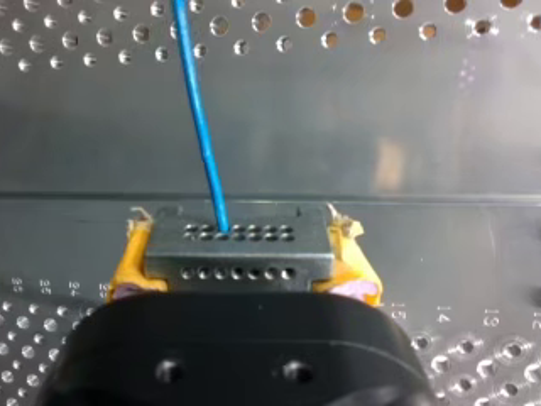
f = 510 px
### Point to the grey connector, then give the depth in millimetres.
(232, 246), 114 mm

